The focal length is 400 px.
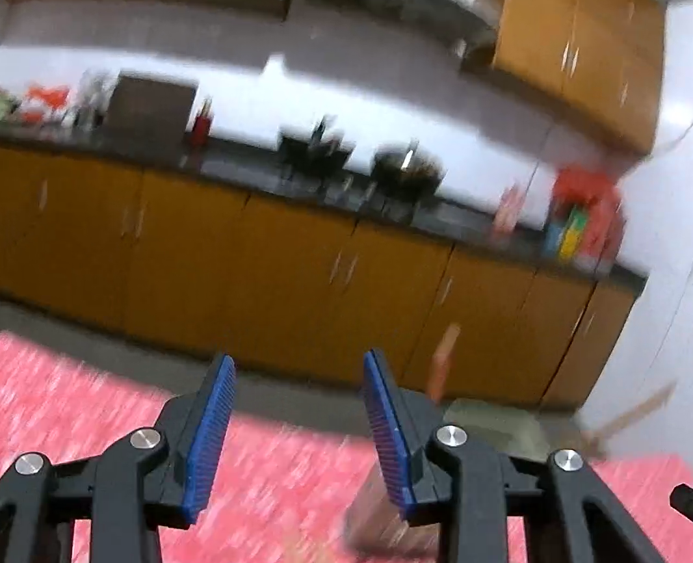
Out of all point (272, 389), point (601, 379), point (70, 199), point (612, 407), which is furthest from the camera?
point (601, 379)

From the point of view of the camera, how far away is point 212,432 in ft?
0.29

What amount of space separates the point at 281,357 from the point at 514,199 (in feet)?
4.54

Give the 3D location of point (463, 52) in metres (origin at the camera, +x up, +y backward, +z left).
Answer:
(1.123, -1.718, -0.620)

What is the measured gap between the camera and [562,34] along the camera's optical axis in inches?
54.93

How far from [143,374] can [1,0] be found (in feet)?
7.13

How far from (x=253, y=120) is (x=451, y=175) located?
1.00 meters

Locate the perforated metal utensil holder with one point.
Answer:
(376,521)

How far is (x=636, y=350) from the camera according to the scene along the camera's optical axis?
1.63 meters

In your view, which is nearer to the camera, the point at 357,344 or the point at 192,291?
the point at 192,291

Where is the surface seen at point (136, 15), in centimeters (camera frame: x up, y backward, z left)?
(130.3, -144.1, 99.0)

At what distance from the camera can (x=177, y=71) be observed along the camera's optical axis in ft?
5.19

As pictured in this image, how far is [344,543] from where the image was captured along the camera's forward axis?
30.9cm

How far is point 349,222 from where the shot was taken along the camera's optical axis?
136.1 centimetres

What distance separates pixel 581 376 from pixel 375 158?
151.3 cm

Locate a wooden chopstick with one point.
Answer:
(441, 365)

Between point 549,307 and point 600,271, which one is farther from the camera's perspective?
point 600,271

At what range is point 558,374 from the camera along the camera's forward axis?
1.76 meters

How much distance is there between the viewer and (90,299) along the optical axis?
133.2cm
